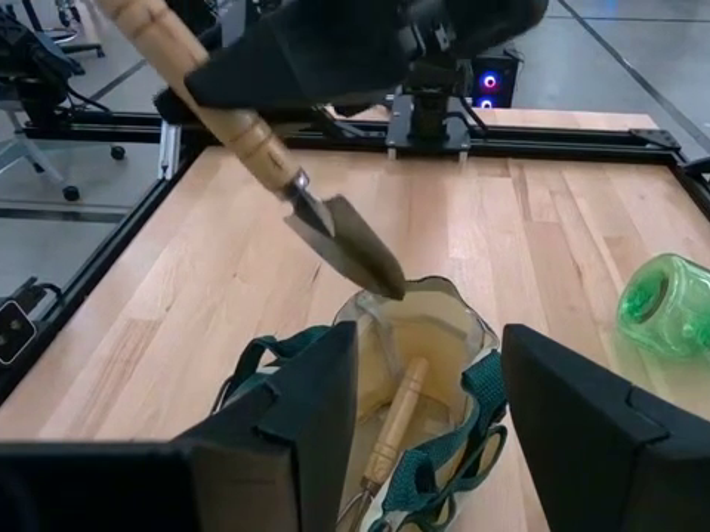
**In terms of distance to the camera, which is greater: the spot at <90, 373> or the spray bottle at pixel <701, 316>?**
My answer is the spot at <90, 373>.

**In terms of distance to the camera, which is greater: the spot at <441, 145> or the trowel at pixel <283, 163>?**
My answer is the spot at <441, 145>.

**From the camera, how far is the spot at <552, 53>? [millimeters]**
3649 mm, roughly.

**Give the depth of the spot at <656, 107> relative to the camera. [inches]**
Estimated at 113.5 in.

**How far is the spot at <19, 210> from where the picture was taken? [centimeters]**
About 209.9 cm from the camera.

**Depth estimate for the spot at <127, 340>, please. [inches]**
It's 18.2 in away.

